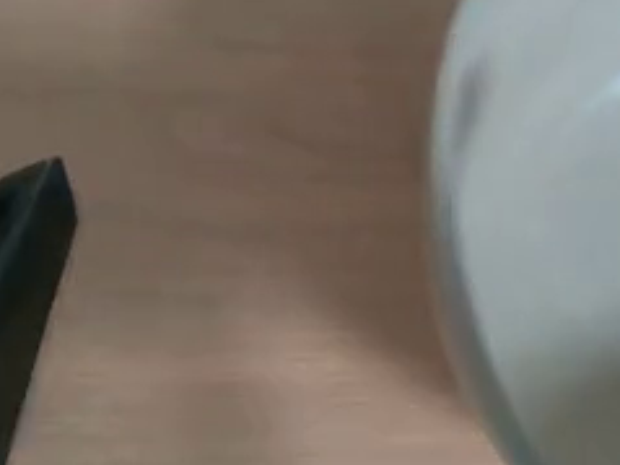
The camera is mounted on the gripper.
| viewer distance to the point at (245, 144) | 20 cm |
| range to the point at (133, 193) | 19 cm |
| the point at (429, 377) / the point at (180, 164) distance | 7 cm |
